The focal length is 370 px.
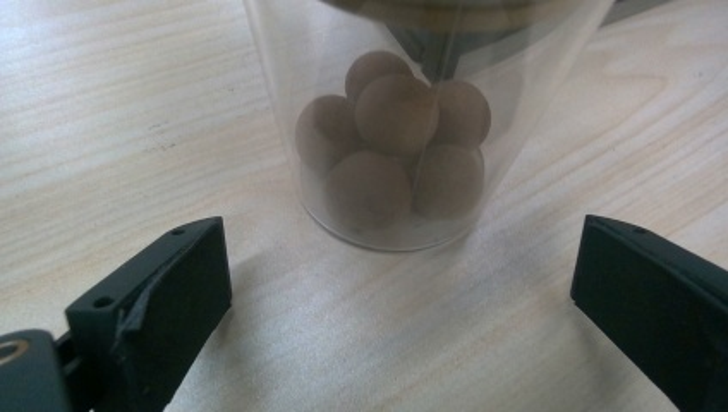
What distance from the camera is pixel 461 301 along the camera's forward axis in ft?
0.34

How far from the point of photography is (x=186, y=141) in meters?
0.13

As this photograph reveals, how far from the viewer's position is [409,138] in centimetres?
7.1

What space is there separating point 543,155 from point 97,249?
143mm

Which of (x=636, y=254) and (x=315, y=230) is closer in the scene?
(x=636, y=254)

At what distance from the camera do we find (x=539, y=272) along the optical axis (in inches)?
4.22

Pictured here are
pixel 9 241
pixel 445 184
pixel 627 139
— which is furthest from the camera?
pixel 627 139

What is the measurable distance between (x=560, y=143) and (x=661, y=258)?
0.07m

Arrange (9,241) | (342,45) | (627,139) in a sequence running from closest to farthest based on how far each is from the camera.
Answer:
1. (342,45)
2. (9,241)
3. (627,139)

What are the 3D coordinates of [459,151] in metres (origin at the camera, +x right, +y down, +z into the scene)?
(0.019, -0.011, 0.076)

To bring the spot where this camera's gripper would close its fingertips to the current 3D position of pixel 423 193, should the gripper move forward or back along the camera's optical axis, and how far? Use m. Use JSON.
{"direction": "back", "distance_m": 0.028}

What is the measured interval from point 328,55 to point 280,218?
63 millimetres

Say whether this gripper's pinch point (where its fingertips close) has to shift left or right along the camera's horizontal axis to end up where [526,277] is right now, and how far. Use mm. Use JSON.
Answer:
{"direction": "right", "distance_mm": 37}

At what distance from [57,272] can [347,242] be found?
8.2 cm

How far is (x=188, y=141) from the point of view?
0.13 metres

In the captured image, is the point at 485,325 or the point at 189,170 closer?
the point at 485,325

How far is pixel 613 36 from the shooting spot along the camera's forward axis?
157 mm

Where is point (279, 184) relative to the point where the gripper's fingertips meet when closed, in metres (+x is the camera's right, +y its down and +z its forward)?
(-0.037, -0.014, 0.006)

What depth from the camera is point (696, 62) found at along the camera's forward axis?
150 millimetres

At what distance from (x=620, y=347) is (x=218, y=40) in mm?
165

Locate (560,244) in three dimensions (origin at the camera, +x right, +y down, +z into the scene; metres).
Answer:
(0.059, 0.011, 0.111)

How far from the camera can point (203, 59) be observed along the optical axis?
145 mm

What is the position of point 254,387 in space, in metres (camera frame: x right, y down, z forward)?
(-0.027, 0.045, 0.091)

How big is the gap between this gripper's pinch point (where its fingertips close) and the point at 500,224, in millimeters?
32

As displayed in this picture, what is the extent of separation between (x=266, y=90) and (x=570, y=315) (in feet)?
0.41

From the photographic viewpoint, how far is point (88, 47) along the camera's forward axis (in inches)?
5.79

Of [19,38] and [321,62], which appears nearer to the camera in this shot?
[321,62]
